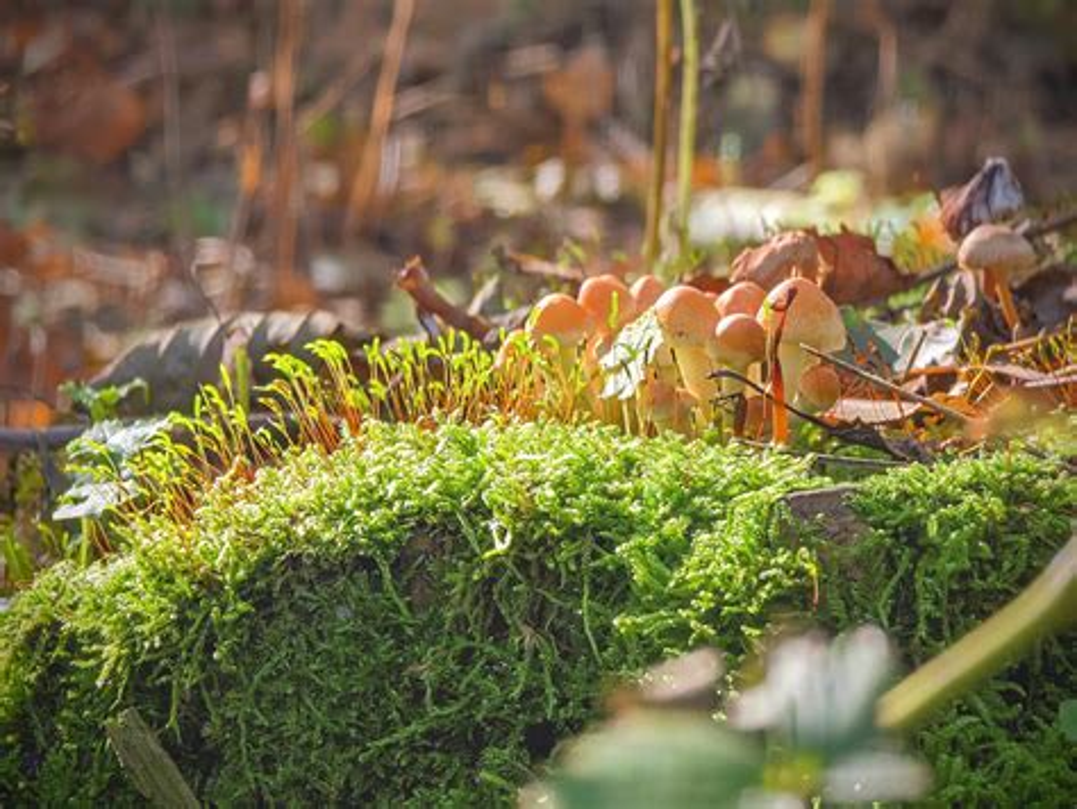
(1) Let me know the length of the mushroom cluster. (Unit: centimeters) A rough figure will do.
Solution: Maybe 7 cm.
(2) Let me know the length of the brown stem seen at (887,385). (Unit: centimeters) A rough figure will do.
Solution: Maybe 4 cm.
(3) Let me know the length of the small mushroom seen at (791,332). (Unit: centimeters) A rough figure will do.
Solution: Maybe 3 cm.
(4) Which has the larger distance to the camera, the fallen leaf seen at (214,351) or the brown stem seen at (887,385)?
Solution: It's the fallen leaf.
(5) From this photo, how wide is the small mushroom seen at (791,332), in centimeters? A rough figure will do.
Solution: Probably around 2 cm.
